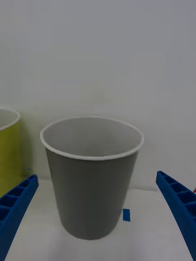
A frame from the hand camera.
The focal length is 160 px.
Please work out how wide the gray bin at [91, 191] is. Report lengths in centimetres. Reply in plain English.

17.3 centimetres wide.

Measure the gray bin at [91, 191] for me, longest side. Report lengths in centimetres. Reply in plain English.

28.0 centimetres, roughly.

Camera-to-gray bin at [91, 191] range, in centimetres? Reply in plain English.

Depth: 27.8 centimetres.

